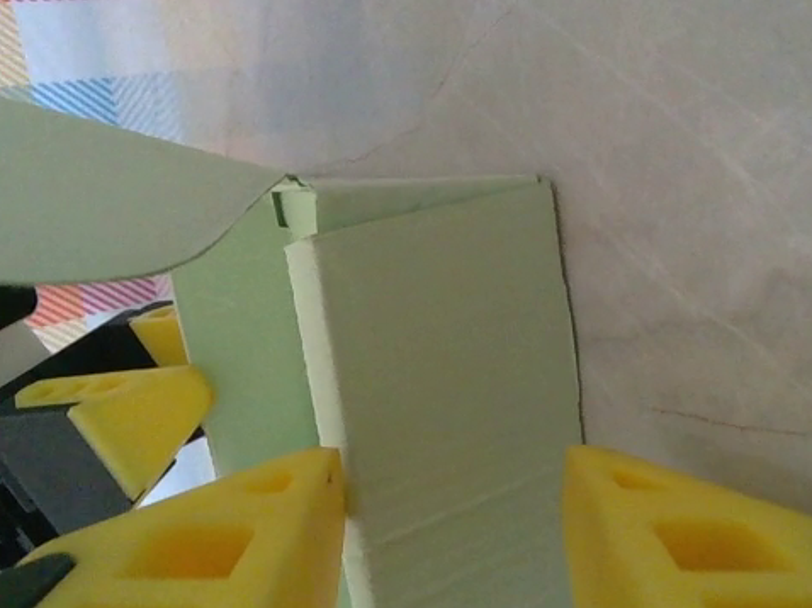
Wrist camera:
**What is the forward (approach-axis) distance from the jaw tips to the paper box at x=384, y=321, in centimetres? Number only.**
1.0

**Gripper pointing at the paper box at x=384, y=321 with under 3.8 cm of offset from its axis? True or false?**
true

